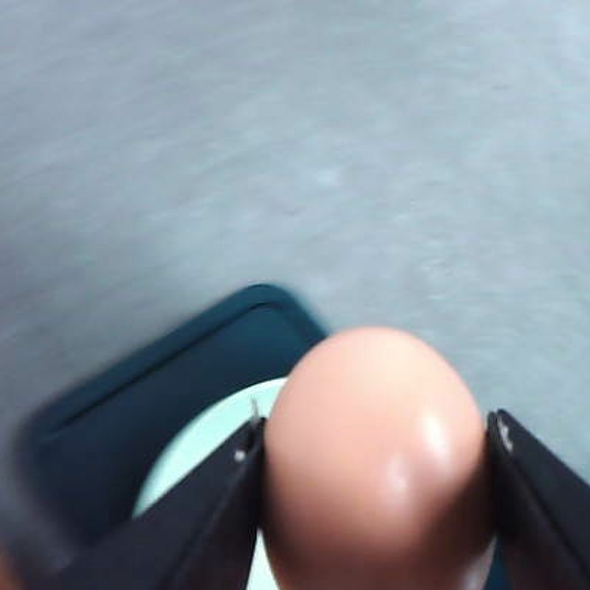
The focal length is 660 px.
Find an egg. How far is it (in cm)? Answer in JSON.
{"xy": [379, 513], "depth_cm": 9.6}
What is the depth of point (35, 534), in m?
0.304
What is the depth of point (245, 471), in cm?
10.3
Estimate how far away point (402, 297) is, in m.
0.421
